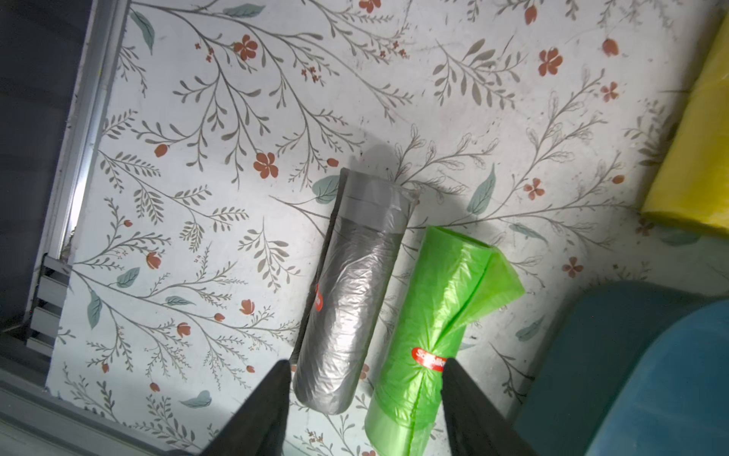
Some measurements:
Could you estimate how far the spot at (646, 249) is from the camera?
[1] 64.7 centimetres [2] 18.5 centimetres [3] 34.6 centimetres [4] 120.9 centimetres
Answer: 2
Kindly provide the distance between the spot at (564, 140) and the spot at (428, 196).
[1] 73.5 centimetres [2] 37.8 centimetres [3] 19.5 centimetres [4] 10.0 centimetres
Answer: 4
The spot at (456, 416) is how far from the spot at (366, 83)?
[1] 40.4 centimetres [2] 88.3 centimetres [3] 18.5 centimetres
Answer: 3
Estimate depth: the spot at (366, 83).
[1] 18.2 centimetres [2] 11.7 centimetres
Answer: 1
